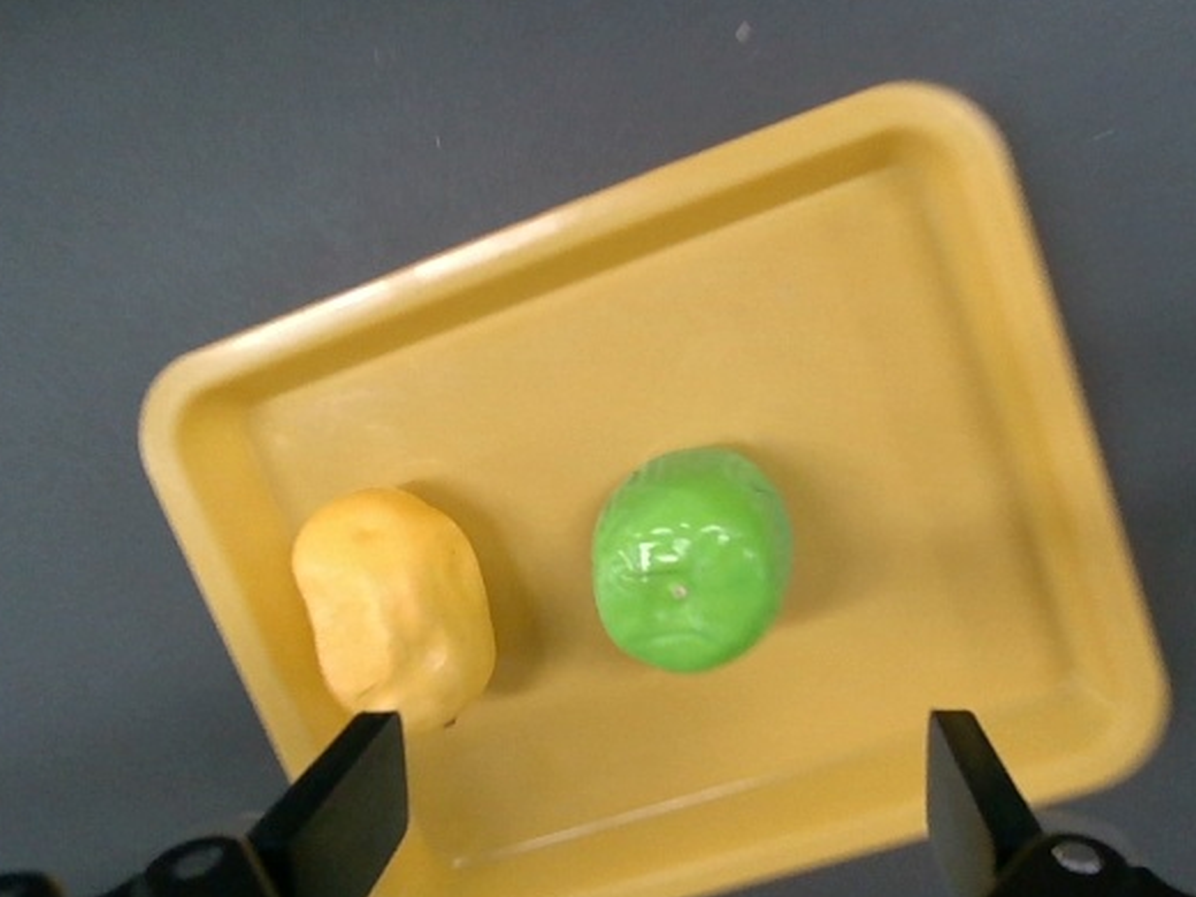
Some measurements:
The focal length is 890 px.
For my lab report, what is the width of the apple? 6.2 cm
